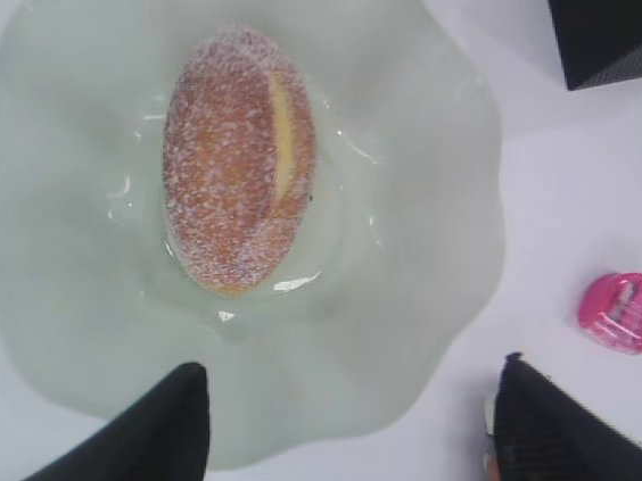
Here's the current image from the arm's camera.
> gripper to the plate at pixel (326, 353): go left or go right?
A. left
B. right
A
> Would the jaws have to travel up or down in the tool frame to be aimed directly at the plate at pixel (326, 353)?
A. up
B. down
B
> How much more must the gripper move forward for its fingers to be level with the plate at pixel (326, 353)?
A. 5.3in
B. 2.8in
A
